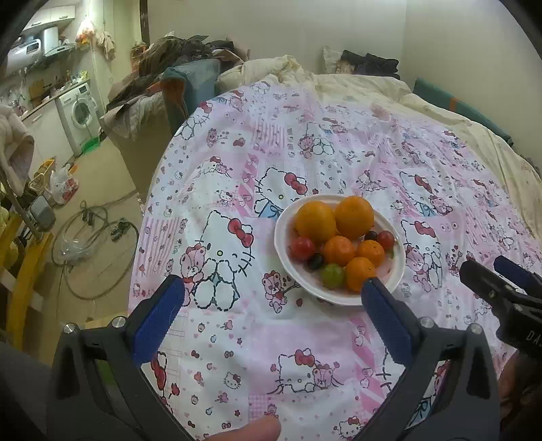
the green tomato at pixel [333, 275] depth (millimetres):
238
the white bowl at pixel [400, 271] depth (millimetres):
241
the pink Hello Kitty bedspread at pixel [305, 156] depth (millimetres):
434
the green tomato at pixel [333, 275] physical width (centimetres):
3
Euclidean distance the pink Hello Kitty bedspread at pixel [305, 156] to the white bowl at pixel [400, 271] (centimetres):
30
